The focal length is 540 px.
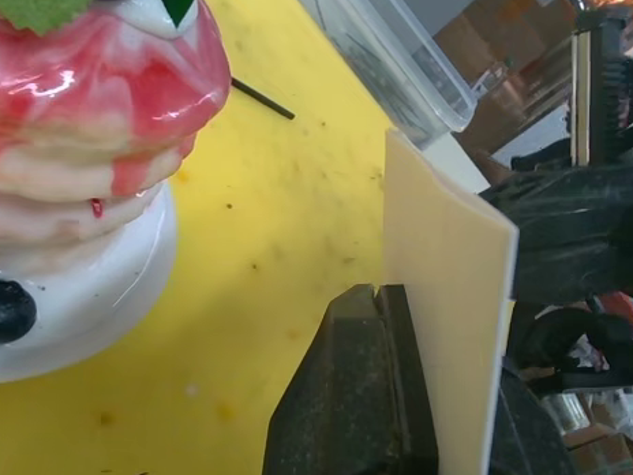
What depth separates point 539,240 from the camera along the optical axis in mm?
115

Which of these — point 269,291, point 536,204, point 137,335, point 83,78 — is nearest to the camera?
point 83,78

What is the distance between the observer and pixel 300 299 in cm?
21.8

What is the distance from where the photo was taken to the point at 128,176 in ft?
0.387

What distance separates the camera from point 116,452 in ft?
0.431

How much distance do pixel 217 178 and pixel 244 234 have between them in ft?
0.087

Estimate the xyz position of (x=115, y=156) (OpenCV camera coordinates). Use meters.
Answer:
(-0.040, -0.016, 0.109)

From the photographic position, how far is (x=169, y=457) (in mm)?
140

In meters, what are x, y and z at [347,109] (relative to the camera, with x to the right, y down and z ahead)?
(0.022, -0.088, 0.376)

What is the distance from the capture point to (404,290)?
79 millimetres

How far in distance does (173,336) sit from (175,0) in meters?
0.095

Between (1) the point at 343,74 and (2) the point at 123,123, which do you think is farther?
(1) the point at 343,74

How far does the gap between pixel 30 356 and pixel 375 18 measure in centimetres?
39.6

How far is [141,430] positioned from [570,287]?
0.112m

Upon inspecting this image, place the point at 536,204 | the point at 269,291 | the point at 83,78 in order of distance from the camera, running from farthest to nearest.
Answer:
the point at 269,291 → the point at 536,204 → the point at 83,78

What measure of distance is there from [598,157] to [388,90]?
306 mm

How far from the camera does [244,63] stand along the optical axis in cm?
29.9

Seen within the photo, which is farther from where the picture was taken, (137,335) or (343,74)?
(343,74)

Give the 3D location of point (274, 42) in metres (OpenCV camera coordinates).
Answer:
(-0.026, -0.123, 0.347)

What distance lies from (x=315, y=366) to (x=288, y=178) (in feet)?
0.661

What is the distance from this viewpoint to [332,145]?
0.323 meters

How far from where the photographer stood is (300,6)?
0.430 meters

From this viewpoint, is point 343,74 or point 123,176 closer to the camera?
point 123,176
